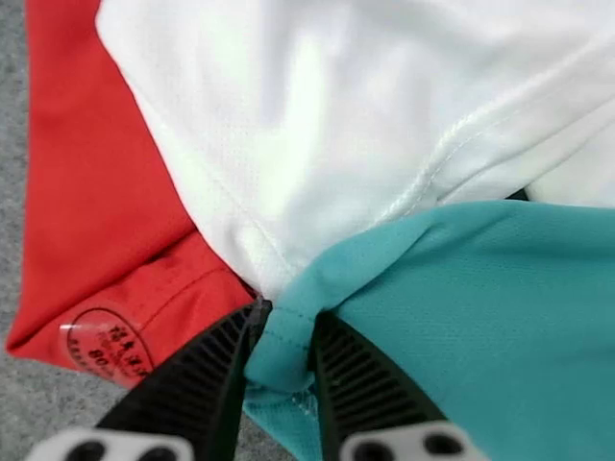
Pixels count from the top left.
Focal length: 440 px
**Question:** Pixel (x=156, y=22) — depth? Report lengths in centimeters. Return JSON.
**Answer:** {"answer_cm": 11.9}

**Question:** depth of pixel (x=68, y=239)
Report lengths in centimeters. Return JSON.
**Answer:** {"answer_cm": 12.7}

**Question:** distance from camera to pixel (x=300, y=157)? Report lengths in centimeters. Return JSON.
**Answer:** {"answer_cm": 12.4}

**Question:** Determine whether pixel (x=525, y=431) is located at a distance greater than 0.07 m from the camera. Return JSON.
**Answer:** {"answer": true}

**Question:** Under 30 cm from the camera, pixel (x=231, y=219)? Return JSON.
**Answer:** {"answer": true}

